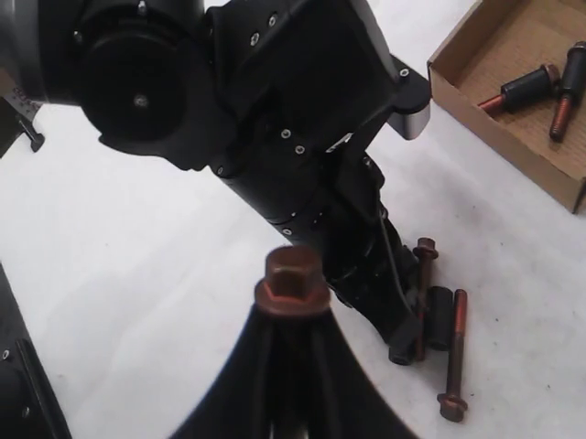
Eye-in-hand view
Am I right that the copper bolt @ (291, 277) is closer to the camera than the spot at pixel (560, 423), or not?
yes
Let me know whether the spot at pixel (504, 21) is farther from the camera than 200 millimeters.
yes
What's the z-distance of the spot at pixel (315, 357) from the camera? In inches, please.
Roughly 3.9 inches from the viewpoint.
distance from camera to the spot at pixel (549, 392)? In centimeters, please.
Depth: 28.3 centimeters.
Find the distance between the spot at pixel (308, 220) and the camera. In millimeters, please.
243 millimeters from the camera.
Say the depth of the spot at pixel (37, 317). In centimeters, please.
That's 46.7 centimeters.
